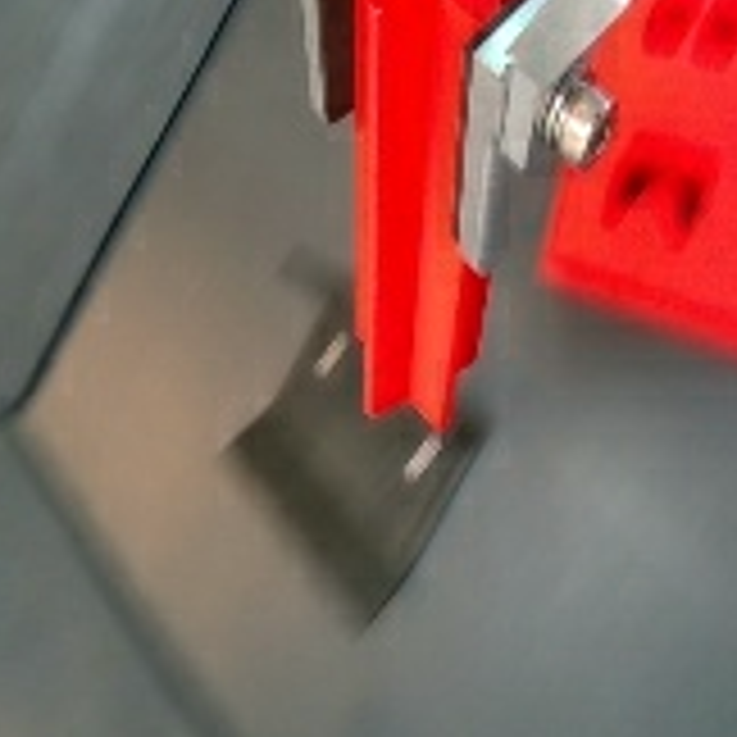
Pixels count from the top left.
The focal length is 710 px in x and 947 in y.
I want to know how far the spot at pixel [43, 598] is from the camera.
49.1 cm
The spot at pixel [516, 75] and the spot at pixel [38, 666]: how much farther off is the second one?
37.3 cm
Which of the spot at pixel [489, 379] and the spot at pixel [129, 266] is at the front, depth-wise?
the spot at pixel [489, 379]
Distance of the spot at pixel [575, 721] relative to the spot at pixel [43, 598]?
34.6 cm
